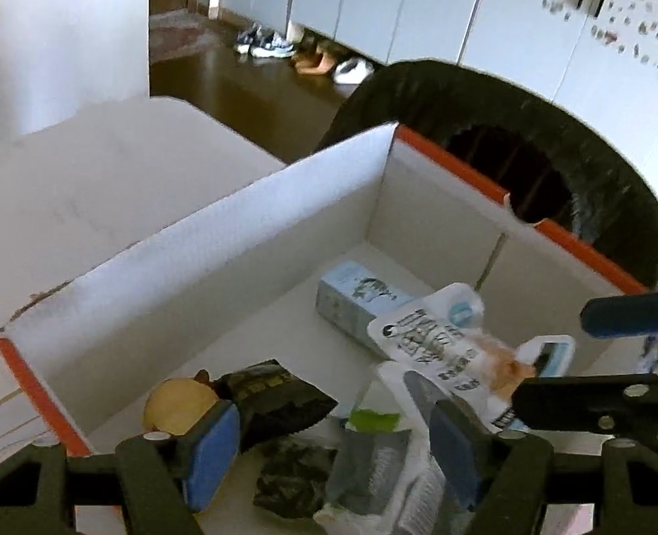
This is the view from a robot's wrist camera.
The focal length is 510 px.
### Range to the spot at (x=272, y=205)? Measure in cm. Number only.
28.5

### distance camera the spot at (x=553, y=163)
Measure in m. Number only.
0.542

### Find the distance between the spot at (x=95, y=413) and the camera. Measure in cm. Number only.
25.0

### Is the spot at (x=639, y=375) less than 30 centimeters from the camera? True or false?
True

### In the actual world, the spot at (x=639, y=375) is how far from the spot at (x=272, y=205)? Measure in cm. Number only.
21.1

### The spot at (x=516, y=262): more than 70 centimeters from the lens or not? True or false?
False

